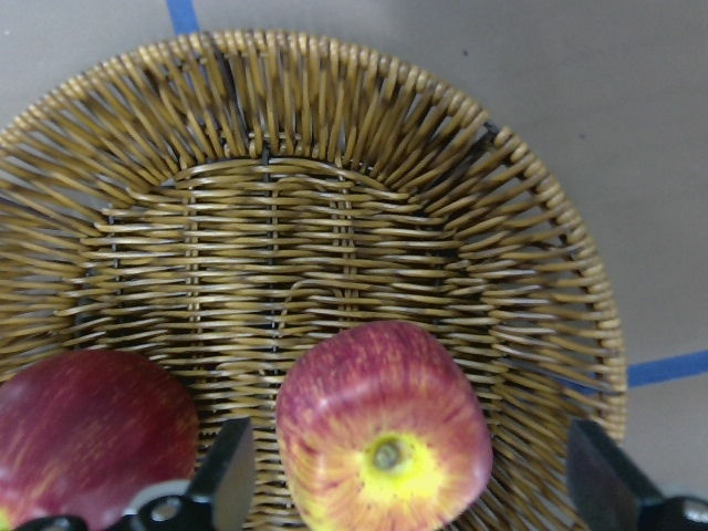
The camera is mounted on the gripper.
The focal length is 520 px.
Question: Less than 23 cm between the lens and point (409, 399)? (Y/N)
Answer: Y

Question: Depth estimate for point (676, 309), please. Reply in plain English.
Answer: Point (676, 309) sits 21.8 cm from the camera.

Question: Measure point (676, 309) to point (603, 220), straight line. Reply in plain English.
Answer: Point (603, 220) lies at a distance from point (676, 309) of about 5.1 cm.

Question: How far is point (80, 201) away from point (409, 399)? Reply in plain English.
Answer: Between point (80, 201) and point (409, 399), the distance is 15.1 cm.

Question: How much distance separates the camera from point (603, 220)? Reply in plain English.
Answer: Along the camera's viewing axis, point (603, 220) is 21.0 cm out.

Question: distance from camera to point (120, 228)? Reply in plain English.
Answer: Point (120, 228) appears at a camera distance of 20.7 cm.

